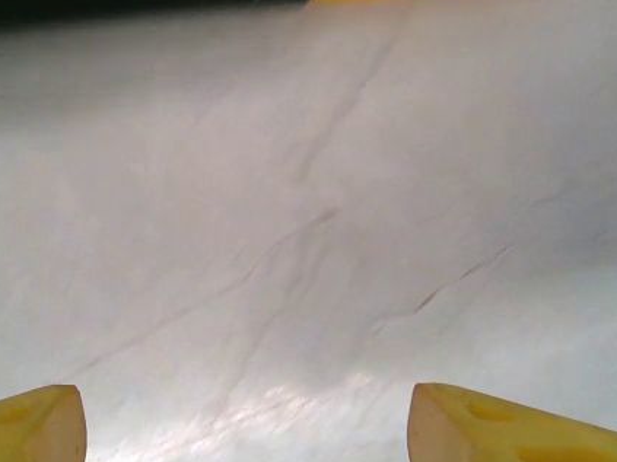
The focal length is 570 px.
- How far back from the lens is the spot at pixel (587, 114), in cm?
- Depth: 24.7 cm.
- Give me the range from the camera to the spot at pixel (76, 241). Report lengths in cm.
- Maybe 17.8 cm.
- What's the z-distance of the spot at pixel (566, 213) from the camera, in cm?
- The spot at pixel (566, 213) sits about 25.0 cm away.
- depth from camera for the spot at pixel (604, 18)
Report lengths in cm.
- Depth: 24.4 cm.
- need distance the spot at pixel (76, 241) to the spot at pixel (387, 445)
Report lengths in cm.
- Approximately 14.3 cm.
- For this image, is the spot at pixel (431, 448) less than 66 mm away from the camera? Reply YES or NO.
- NO
